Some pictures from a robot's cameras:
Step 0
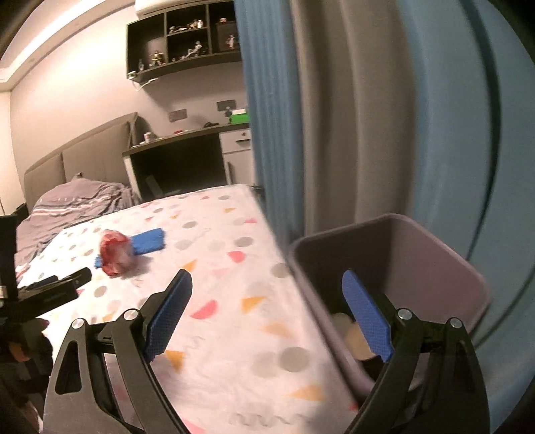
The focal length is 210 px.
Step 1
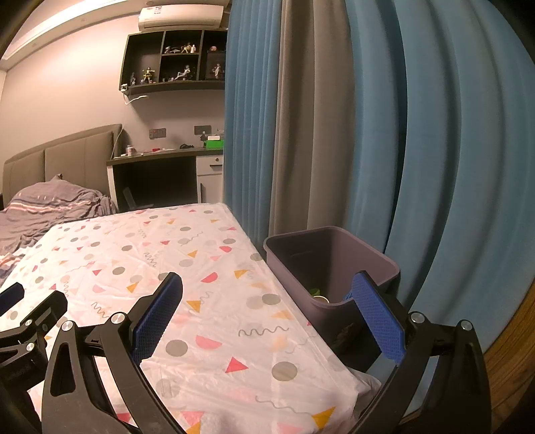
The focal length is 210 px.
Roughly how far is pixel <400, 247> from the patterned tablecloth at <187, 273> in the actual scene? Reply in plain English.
The patterned tablecloth at <187, 273> lies at a distance from pixel <400, 247> of about 0.448 metres.

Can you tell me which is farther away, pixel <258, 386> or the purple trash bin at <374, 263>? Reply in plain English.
Of pixel <258, 386> and the purple trash bin at <374, 263>, the more remote from the camera is the purple trash bin at <374, 263>.

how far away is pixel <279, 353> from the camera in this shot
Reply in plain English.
Along the camera's viewing axis, pixel <279, 353> is 0.237 metres out.

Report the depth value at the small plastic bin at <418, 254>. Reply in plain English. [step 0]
Seen from the camera, the small plastic bin at <418, 254> lies at a depth of 0.282 metres.

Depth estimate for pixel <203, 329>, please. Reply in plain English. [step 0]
The camera sees pixel <203, 329> at a depth of 0.215 metres.

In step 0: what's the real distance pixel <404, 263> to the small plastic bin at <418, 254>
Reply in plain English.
Going straight from pixel <404, 263> to the small plastic bin at <418, 254> covers 0.041 metres.

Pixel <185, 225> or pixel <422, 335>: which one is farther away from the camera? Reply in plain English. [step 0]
Comparing how far pixel <185, 225> and pixel <422, 335> are from the camera, the farther is pixel <185, 225>.

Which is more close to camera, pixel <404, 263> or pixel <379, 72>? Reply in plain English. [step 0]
Looking at pixel <404, 263> and pixel <379, 72>, what sits nearer the lens is pixel <379, 72>.

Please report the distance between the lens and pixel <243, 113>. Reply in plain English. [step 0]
Looking through the camera, pixel <243, 113> is about 1.529 metres away.

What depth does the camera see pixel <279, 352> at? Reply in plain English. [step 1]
The camera sees pixel <279, 352> at a depth of 0.239 metres.

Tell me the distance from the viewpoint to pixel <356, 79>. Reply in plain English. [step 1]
Pixel <356, 79> sits 0.407 metres from the camera.

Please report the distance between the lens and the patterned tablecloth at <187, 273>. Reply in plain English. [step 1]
From the lens, the patterned tablecloth at <187, 273> is about 0.393 metres away.

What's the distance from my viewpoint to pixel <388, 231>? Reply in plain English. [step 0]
Relative to the camera, pixel <388, 231> sits at a depth of 0.328 metres.

